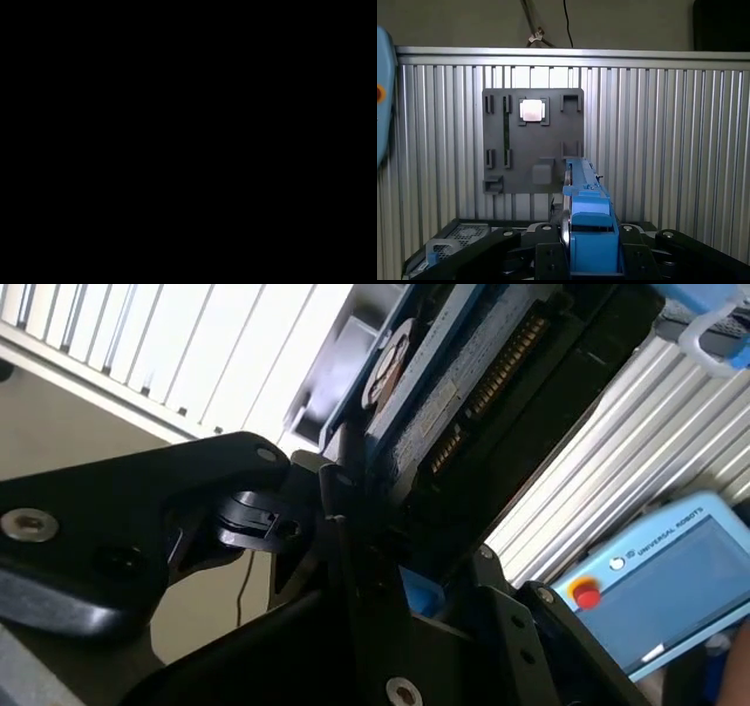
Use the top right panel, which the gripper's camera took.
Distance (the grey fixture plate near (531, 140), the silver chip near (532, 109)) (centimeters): 6.2
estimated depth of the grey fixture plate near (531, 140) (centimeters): 47.0
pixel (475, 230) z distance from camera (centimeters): 44.8
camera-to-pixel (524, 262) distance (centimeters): 10.9
